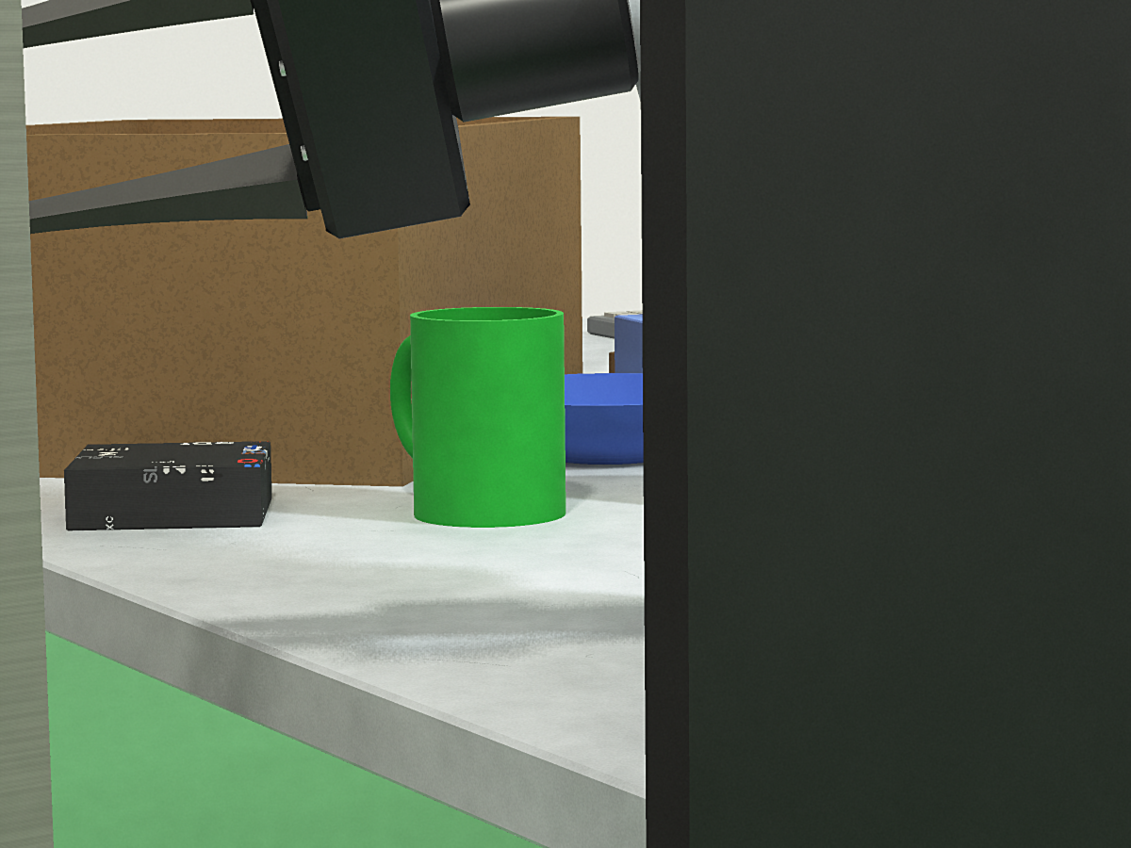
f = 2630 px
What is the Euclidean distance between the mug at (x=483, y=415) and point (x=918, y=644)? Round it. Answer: I get 44 cm.
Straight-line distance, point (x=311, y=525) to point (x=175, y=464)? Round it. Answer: roughly 7 cm
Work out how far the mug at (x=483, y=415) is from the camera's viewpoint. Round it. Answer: Its depth is about 115 cm.
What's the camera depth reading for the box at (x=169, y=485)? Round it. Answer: 116 cm, roughly.
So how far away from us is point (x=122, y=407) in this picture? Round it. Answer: I'd say 130 cm.
